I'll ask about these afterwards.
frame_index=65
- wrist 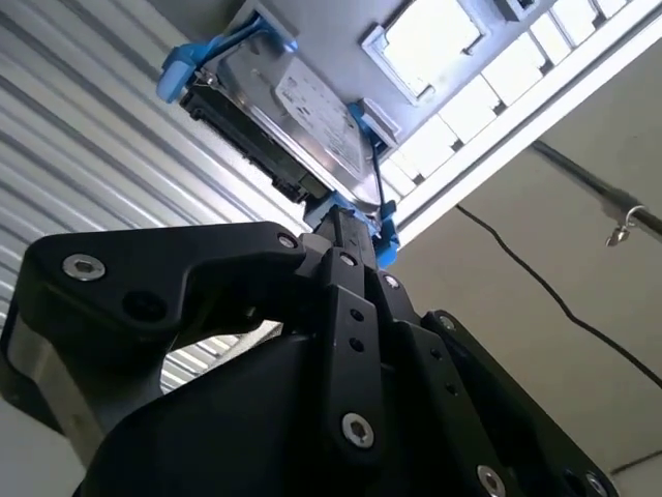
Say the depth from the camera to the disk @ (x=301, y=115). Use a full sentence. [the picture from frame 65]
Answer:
The distance between the camera and the disk @ (x=301, y=115) comes out to 195 millimetres.
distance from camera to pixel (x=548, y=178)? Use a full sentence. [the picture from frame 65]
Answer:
Pixel (x=548, y=178) is at a depth of 1163 millimetres.
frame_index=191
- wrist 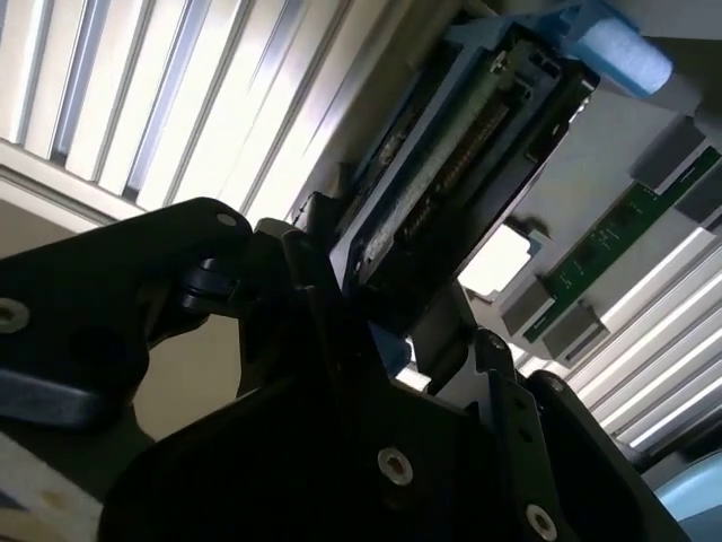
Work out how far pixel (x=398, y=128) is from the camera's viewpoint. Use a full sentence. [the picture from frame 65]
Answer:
Seen from the camera, pixel (x=398, y=128) lies at a depth of 311 millimetres.
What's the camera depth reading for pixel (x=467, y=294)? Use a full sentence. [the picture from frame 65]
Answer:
Relative to the camera, pixel (x=467, y=294) sits at a depth of 1428 millimetres.
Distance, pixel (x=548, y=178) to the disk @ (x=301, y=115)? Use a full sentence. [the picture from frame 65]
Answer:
A straight line from pixel (x=548, y=178) to the disk @ (x=301, y=115) would be 1168 millimetres long.
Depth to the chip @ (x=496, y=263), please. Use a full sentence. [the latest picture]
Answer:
The distance from the camera to the chip @ (x=496, y=263) is 258 millimetres.
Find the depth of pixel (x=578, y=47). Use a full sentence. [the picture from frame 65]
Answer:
The distance between the lens and pixel (x=578, y=47) is 287 millimetres.
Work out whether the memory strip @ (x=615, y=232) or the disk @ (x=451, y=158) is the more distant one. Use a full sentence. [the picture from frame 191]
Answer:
For the memory strip @ (x=615, y=232) versus the disk @ (x=451, y=158), the deeper object is the memory strip.
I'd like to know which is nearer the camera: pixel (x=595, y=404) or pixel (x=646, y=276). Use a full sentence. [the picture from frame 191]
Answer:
Between pixel (x=595, y=404) and pixel (x=646, y=276), the lens is nearest to pixel (x=646, y=276).
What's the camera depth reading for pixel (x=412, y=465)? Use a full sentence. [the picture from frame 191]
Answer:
The estimated depth of pixel (x=412, y=465) from the camera is 69 millimetres.
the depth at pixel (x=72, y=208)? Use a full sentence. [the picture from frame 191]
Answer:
Pixel (x=72, y=208) is at a depth of 276 millimetres.
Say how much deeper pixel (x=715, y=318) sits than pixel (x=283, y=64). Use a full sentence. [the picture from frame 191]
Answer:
Relative to pixel (x=283, y=64), pixel (x=715, y=318) is further back by 67 millimetres.
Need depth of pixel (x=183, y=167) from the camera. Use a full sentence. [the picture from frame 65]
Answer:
Pixel (x=183, y=167) appears at a camera distance of 337 millimetres.
